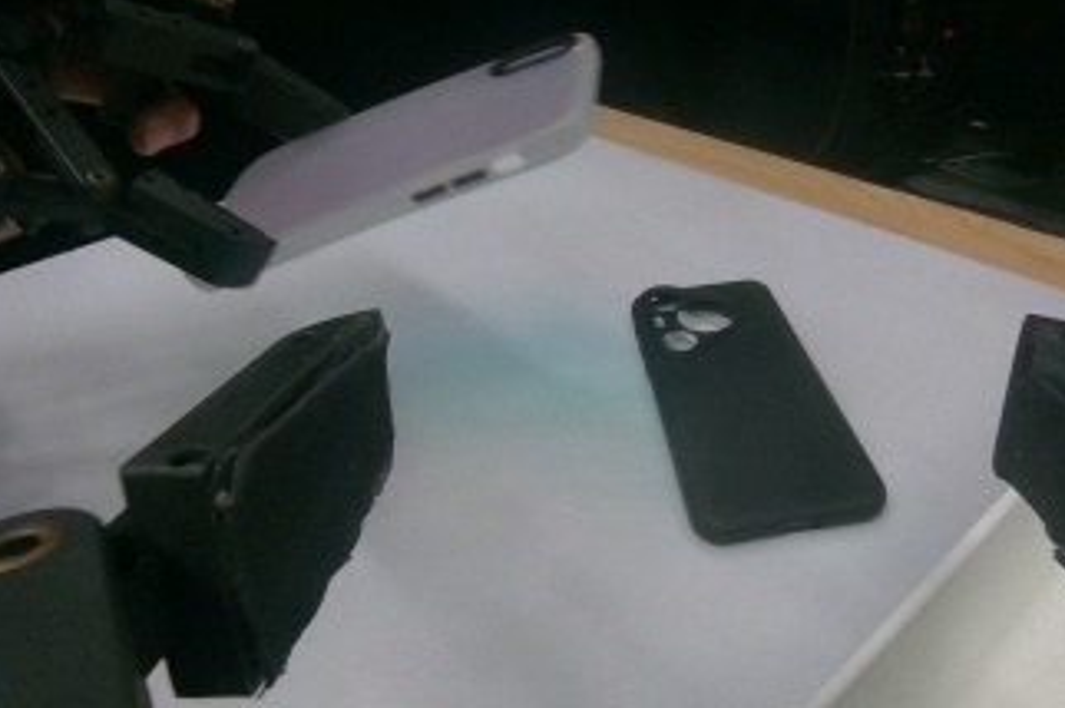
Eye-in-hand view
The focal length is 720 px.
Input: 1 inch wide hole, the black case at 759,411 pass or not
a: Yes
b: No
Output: b
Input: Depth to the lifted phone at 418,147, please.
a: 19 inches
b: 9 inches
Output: b
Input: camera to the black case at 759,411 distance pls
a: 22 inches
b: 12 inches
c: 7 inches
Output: b
